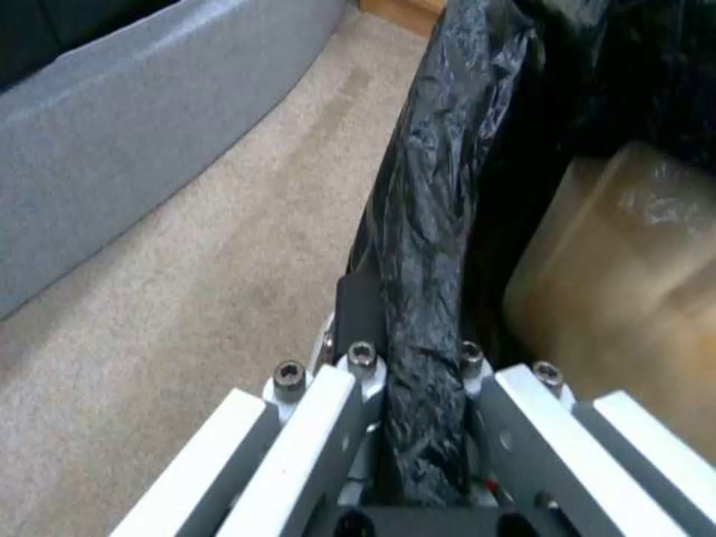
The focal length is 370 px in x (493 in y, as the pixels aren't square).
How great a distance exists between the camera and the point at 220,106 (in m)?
0.579

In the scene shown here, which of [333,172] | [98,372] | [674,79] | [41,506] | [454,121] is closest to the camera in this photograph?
[454,121]

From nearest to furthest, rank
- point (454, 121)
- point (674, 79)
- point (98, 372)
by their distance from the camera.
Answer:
point (454, 121)
point (674, 79)
point (98, 372)

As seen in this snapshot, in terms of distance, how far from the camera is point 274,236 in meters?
0.565

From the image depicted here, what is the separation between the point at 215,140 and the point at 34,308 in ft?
0.985

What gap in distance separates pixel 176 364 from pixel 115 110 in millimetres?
245

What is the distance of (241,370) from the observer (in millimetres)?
459

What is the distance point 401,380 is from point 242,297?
448mm

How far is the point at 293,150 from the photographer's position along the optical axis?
663mm

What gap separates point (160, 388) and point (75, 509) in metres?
0.113

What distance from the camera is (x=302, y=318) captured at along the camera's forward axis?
0.505 meters

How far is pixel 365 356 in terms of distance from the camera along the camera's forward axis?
99 mm

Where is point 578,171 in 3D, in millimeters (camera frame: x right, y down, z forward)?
(112, -36, 185)

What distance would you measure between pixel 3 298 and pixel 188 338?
21.0cm

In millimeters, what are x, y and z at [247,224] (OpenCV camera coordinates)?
(-172, -48, 567)

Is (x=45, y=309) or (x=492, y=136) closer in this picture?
(x=492, y=136)

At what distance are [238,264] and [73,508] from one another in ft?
0.900

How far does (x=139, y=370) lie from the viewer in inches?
17.27

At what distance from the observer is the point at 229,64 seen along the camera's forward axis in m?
0.560

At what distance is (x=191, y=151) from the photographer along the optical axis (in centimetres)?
56.5

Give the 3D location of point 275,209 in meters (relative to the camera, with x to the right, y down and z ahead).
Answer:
(-0.134, -0.068, 0.590)

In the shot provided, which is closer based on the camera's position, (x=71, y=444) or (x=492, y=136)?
(x=492, y=136)

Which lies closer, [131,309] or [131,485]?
[131,485]
